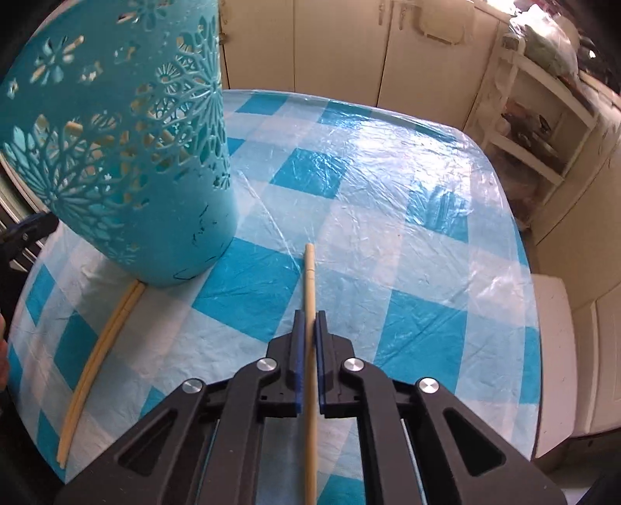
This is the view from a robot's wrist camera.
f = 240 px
The surface at (189,85) is it farther from camera than the surface at (297,231)?

No

Need the closer of the surface at (139,163) and the surface at (169,349) to the camera.

The surface at (139,163)

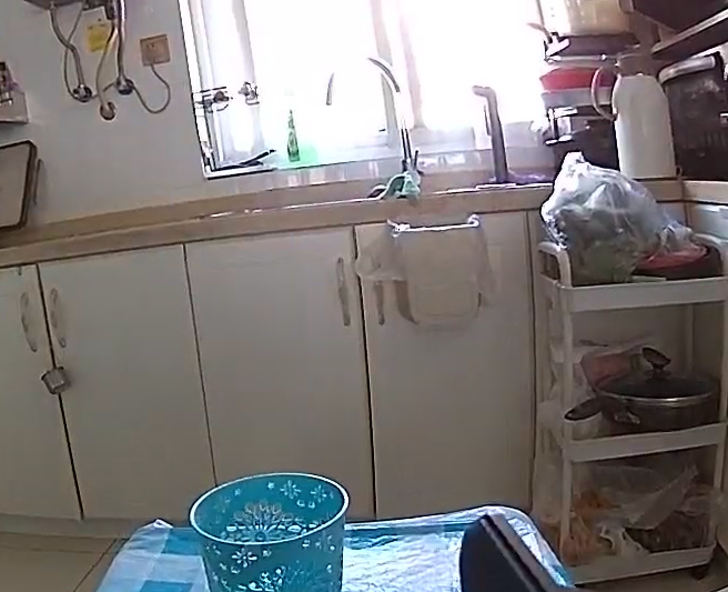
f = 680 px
The surface at (27,203) is it farther from camera than the surface at (309,487)?

Yes

Need the closer of the surface at (204,248) and the surface at (0,210) to the camera.

The surface at (204,248)

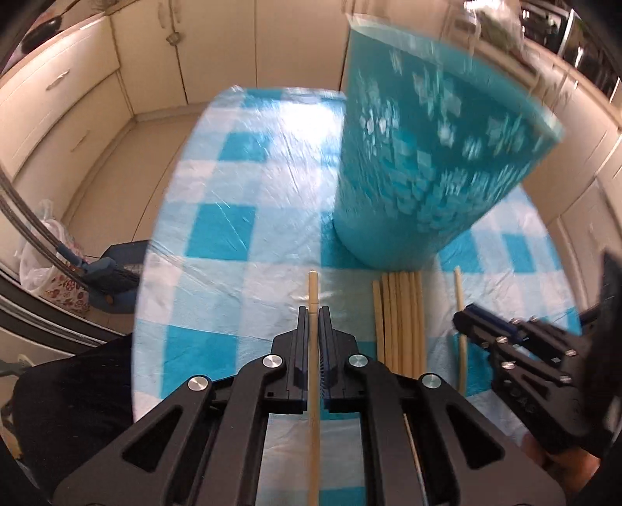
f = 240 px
The surface at (436,232) is it farther from camera than the surface at (260,329)?

No

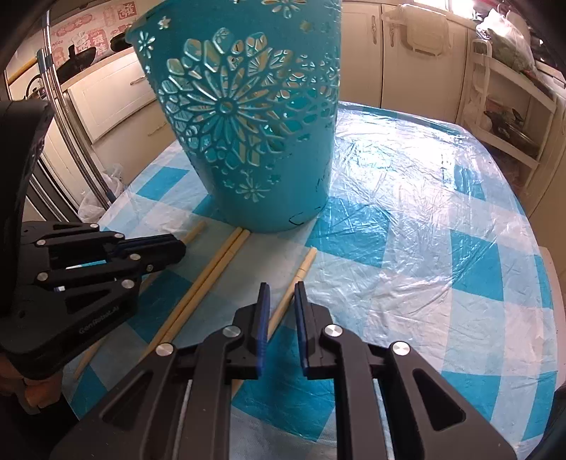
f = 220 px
The surface at (421,278) is it farther from camera than the surface at (232,103)?

Yes

